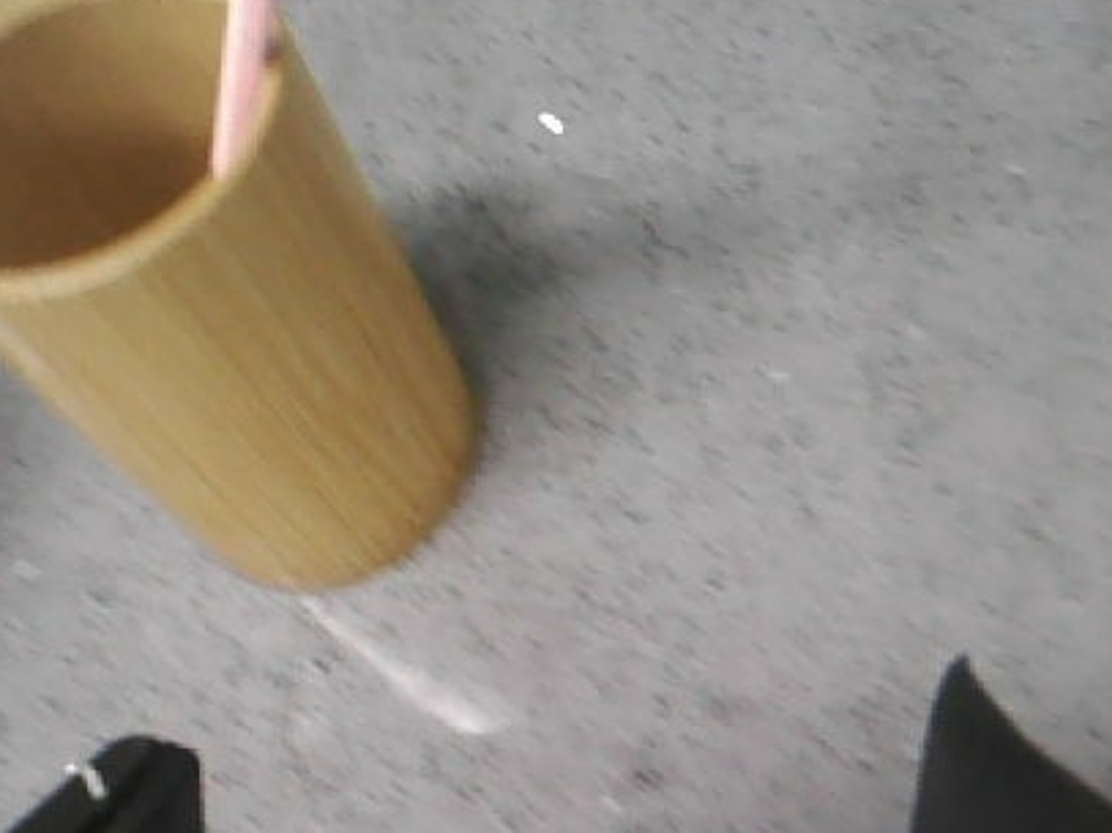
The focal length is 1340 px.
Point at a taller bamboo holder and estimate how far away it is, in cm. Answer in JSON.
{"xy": [233, 329], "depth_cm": 24.0}
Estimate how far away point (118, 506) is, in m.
0.361
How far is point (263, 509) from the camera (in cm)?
29.2
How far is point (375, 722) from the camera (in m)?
0.315
